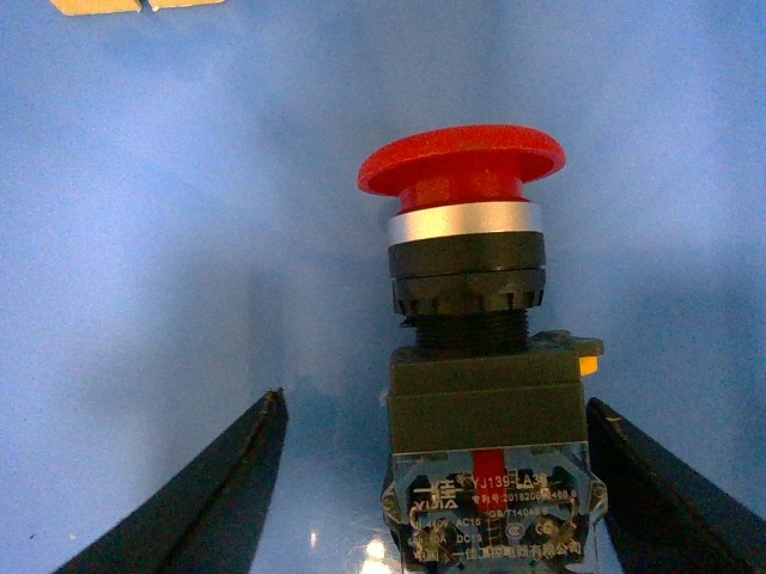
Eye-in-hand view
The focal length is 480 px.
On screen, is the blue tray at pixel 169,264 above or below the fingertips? above
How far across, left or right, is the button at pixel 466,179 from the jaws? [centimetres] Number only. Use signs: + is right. 0.5
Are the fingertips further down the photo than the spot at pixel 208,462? no
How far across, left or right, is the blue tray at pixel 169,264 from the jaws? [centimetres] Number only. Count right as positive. -6.1
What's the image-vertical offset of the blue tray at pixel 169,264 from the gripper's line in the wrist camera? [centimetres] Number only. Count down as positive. -1.7
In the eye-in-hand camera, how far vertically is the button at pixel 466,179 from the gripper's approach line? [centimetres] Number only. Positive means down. -4.6
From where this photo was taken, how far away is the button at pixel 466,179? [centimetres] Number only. 7.9
